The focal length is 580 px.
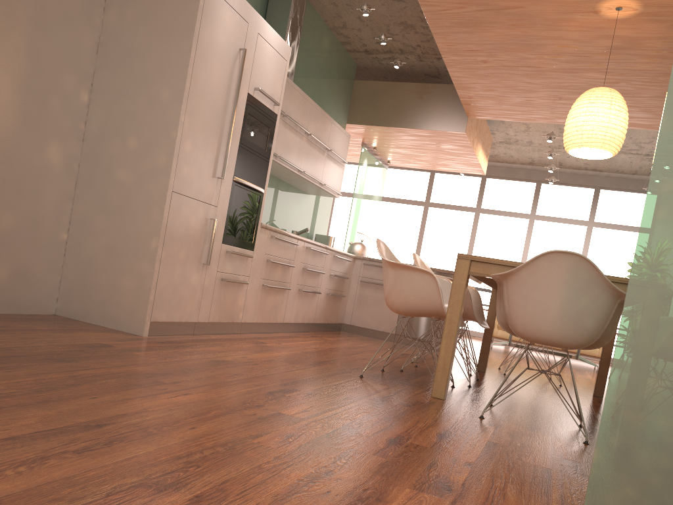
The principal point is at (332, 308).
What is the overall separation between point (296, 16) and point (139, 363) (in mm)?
4001

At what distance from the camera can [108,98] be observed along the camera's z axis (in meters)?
3.67

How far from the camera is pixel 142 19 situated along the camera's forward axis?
11.8ft

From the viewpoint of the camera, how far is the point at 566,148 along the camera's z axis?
415cm

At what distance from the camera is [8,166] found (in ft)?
10.8

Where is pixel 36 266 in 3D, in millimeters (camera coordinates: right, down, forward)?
(-1827, -261, 3584)

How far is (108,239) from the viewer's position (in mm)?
3647

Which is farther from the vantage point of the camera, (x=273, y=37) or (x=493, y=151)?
(x=493, y=151)

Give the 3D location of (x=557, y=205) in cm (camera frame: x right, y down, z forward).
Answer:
(419, -192, 1078)

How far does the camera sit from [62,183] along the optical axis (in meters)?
3.65

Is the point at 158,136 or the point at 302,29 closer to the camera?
the point at 158,136

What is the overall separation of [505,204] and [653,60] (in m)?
6.39

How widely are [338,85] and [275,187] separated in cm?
190

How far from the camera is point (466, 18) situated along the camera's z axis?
15.1 ft

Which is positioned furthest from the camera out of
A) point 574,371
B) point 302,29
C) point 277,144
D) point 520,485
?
point 574,371

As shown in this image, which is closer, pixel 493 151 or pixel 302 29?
pixel 302 29

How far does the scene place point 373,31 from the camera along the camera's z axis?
6533 mm

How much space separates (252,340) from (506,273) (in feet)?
6.87

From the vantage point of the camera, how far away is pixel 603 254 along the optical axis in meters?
10.5

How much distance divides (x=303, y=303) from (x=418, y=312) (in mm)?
2331

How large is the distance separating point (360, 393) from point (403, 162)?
6909 millimetres

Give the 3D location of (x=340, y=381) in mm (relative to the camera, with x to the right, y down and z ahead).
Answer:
(47, 400, 3213)

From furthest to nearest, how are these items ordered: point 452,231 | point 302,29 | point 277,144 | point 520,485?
point 452,231, point 302,29, point 277,144, point 520,485
